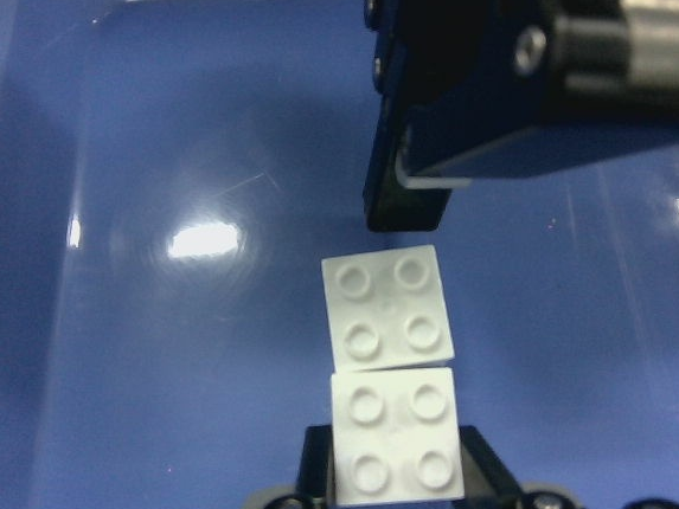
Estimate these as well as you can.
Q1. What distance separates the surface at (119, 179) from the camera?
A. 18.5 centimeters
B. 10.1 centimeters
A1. A

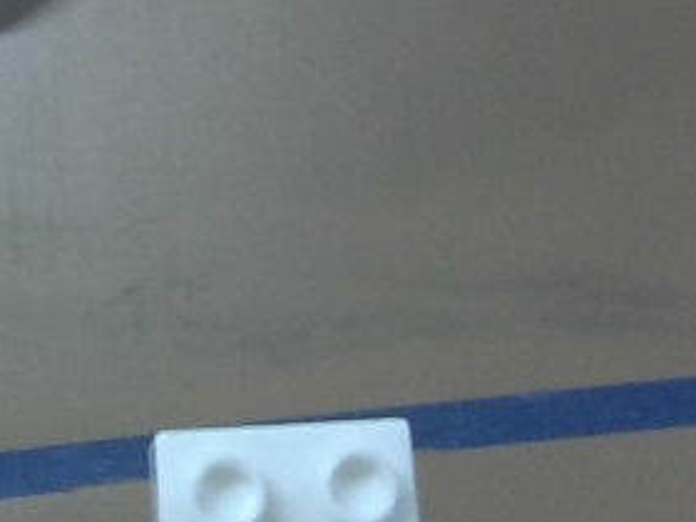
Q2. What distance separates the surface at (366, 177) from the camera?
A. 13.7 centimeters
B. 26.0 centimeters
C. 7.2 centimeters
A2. B

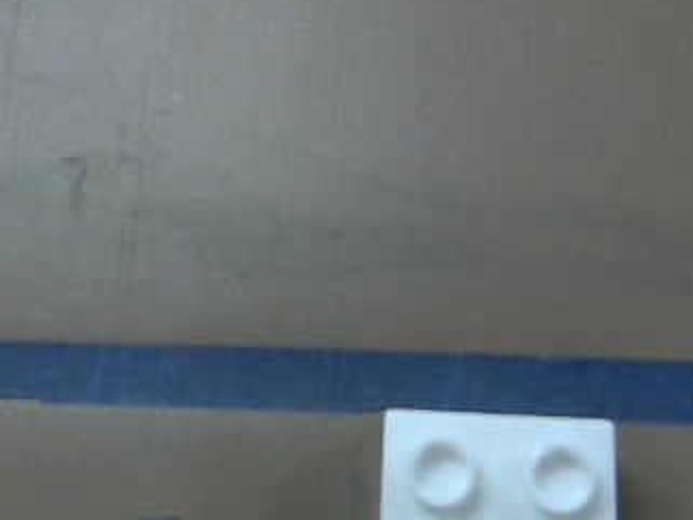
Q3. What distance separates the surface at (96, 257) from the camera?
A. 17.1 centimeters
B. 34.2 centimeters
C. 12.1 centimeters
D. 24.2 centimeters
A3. A

